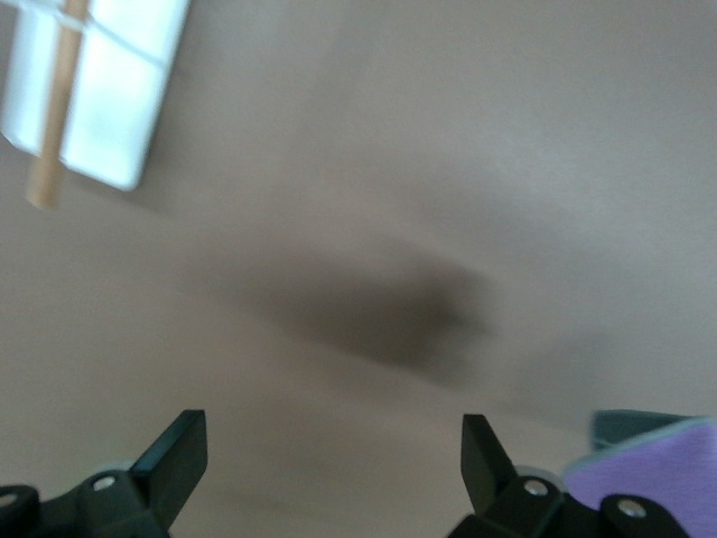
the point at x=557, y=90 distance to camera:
39 cm
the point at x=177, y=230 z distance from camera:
41 cm
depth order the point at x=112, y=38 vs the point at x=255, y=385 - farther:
the point at x=255, y=385
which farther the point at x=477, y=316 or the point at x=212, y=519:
the point at x=212, y=519
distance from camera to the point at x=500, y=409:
52 cm
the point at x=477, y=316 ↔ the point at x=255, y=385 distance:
25 cm
